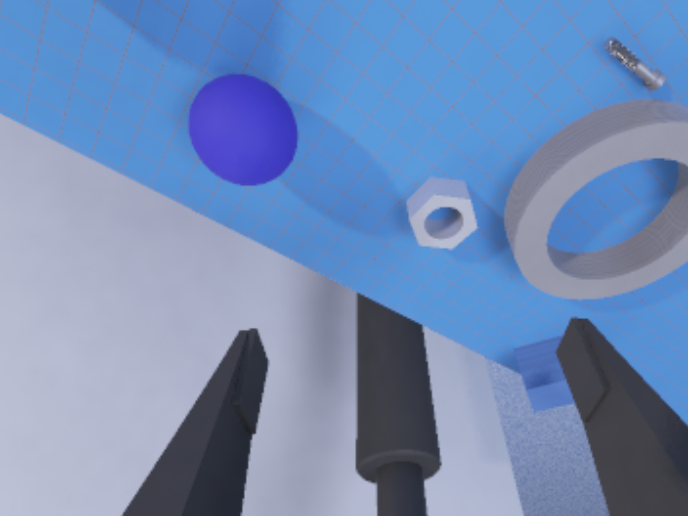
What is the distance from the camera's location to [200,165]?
22.4cm

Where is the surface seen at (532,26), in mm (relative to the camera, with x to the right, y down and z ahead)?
(77, -93, 176)

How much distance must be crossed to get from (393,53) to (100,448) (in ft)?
1.475

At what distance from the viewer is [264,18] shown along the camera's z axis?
181 millimetres

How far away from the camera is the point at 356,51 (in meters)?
0.187

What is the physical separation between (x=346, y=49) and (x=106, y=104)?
0.354 feet

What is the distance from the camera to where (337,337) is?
0.724m

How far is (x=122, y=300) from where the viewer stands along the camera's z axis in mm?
552

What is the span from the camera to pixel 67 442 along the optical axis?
1.383ft

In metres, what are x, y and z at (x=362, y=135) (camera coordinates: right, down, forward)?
(0.010, -0.057, 0.210)

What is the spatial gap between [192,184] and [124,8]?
0.248 ft

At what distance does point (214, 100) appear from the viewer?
0.169 meters

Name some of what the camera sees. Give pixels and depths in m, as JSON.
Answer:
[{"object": "ball", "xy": [243, 129], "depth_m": 0.168}, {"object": "block", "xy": [544, 374], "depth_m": 0.289}, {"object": "nut", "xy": [444, 227], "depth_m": 0.234}, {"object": "bolt", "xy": [634, 63], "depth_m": 0.177}]

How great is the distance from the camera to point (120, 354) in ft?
1.657
